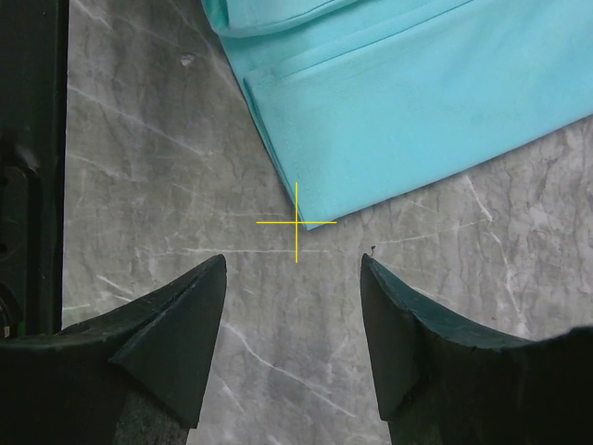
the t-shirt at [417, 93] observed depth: 0.22 meters
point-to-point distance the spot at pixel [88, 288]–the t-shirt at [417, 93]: 0.24 meters
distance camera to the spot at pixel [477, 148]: 0.22 meters
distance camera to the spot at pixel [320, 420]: 0.23 meters
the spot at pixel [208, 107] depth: 0.22 meters
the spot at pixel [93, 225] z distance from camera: 0.23 meters
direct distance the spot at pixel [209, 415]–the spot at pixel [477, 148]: 0.24 meters
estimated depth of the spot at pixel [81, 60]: 0.22 meters
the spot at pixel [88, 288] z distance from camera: 0.23 meters
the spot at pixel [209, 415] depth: 0.24 meters
